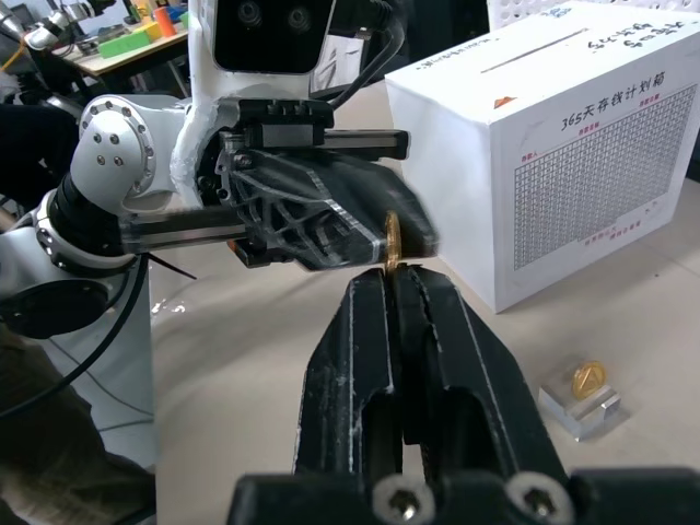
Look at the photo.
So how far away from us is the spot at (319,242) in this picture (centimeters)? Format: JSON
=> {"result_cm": 10.3}
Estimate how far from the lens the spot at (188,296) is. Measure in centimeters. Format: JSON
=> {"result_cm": 40.5}
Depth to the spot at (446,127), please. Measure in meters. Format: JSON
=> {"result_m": 0.248}
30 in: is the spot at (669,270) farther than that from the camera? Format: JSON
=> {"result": false}
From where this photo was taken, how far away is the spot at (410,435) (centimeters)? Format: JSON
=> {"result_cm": 6.8}
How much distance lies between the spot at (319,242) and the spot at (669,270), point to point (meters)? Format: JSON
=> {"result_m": 0.304}
